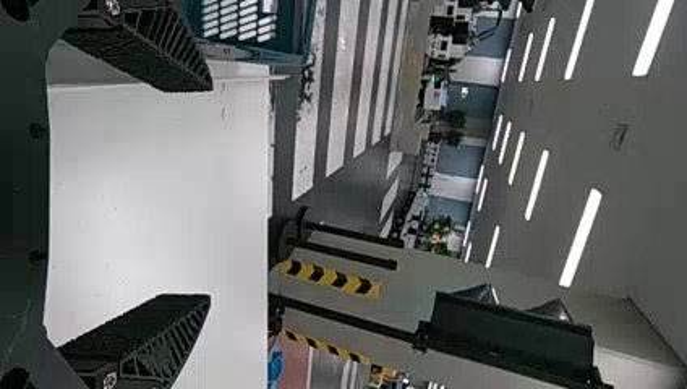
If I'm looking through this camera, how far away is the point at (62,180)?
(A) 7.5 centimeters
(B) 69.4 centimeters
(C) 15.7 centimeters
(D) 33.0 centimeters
D
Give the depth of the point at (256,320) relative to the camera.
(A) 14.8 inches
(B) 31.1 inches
B
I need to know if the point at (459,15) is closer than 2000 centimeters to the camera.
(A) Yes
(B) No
A
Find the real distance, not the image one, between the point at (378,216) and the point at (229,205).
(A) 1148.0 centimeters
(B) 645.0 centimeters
B
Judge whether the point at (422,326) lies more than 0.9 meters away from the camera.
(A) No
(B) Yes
B
